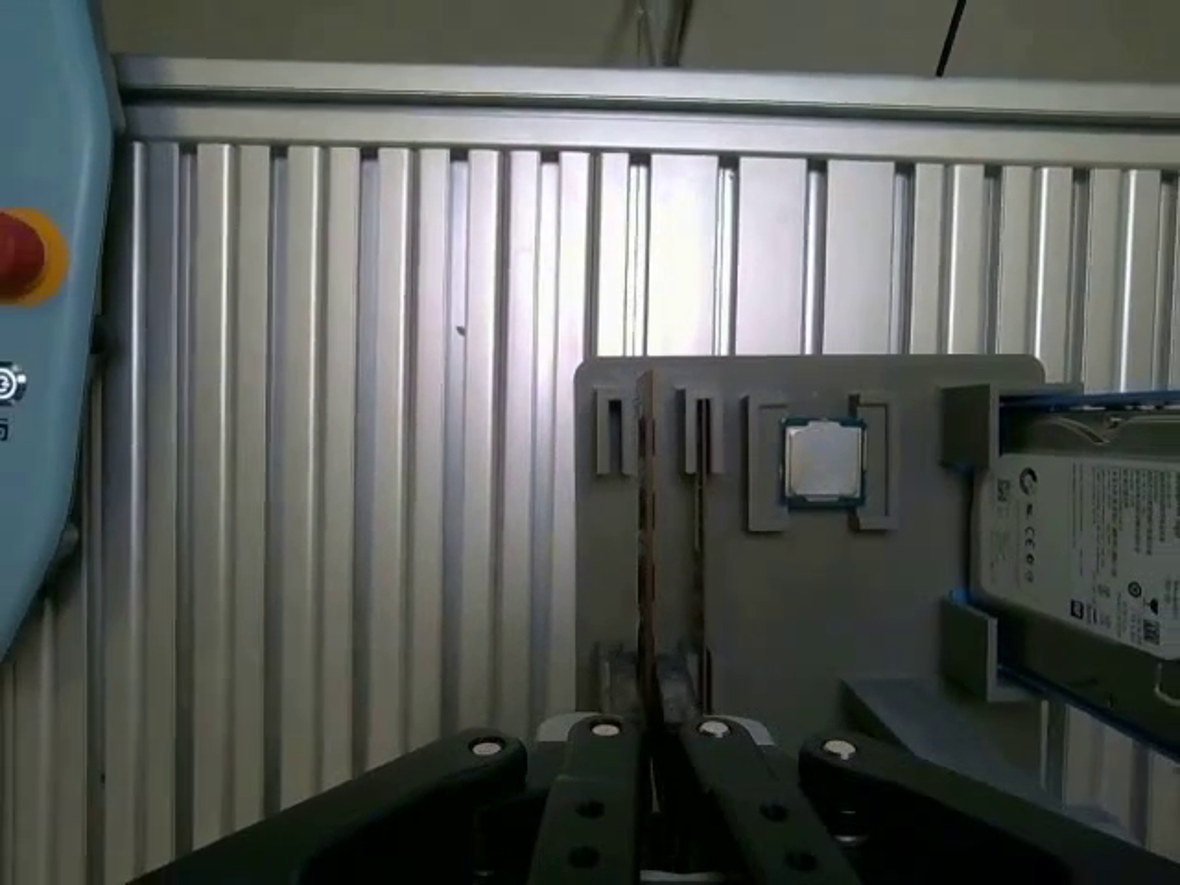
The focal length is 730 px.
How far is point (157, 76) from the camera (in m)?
0.313
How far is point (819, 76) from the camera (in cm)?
31.6
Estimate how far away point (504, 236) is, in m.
0.318
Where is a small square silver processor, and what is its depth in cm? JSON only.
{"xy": [821, 450], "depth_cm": 30.3}
